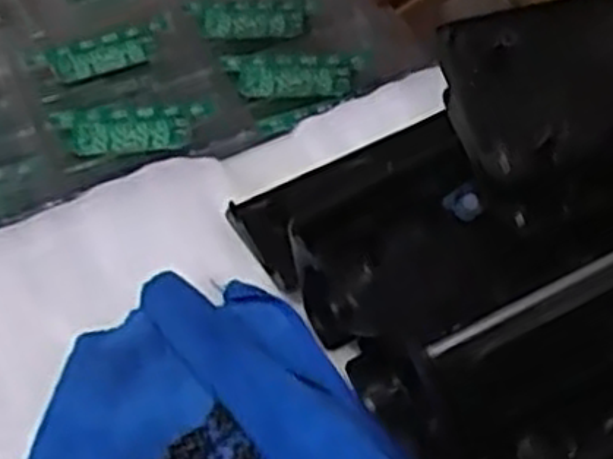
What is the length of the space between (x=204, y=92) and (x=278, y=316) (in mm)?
521

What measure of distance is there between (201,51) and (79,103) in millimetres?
119

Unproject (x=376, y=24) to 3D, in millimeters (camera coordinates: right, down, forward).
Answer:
(65, -188, 902)

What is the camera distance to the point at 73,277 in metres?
0.469

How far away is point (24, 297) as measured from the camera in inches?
18.35

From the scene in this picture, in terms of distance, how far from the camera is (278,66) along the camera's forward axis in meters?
0.891

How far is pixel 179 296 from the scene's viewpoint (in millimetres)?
442

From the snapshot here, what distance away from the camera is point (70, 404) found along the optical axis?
0.402 metres

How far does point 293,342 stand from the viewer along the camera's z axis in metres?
0.419

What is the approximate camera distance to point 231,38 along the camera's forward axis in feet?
3.082

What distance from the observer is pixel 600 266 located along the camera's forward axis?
30.0cm

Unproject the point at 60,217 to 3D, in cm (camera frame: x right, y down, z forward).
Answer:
(-11.9, -0.6, 49.7)

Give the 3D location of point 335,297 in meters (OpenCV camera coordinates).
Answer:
(0.013, 0.028, 0.409)

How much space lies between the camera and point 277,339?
422mm

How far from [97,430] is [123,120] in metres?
0.493
